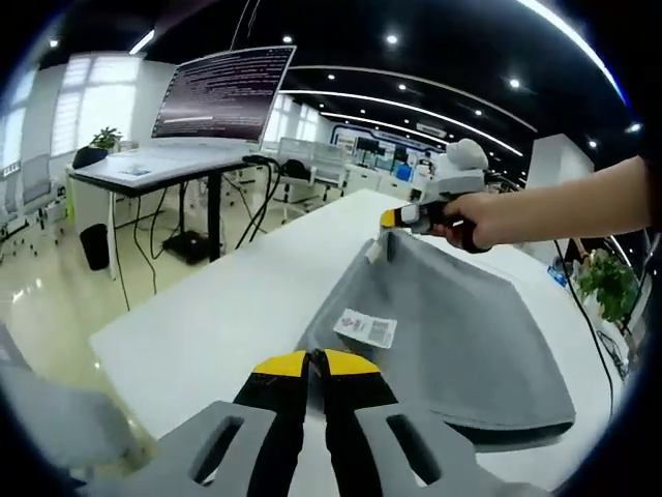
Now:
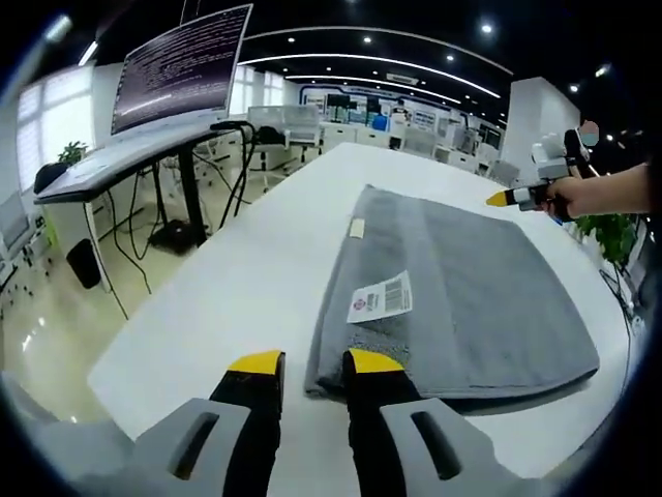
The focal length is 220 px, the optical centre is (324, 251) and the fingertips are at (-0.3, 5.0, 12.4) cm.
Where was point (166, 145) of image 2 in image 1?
[202, 167]
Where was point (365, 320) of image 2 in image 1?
[349, 336]
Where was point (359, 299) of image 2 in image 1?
[348, 318]
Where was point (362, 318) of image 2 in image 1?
[347, 333]
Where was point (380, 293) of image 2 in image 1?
[367, 323]
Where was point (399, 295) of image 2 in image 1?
[383, 333]
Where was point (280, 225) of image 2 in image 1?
[291, 256]
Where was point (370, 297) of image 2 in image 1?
[358, 322]
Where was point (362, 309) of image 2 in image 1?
[349, 326]
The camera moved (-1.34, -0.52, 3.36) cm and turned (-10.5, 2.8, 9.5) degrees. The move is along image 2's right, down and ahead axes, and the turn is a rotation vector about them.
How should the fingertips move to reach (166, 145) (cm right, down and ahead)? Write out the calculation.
In image 1: (202, 167)
Lens distortion: too large to triangulate
Depth by eye ≈ 17.1 cm
Right of the camera ≈ -17.3 cm
Down from the camera ≈ -11.6 cm
Offset = (right, down, depth) - fingertips = (-17.3, -11.6, 17.1) - (-0.3, 5.0, 12.4) = (-17.0, -16.6, 4.7) cm
Between the fingers? no
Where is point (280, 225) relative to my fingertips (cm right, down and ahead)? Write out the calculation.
In image 1: (291, 256)
Lens distortion: small
With the camera's turn undone = (291, 256) rotated by (10.5, -2.8, -9.5) degrees = (277, 222)
Disparity in x = 277 - 280 = -3 px, too small to triangulate
Depth by eye ≈ 26.4 cm
Right of the camera ≈ -5.4 cm
Down from the camera ≈ -3.3 cm
Offset = (right, down, depth) - fingertips = (-5.4, -3.3, 26.4) - (-0.3, 5.0, 12.4) = (-5.1, -8.3, 14.0) cm
Between the fingers? no
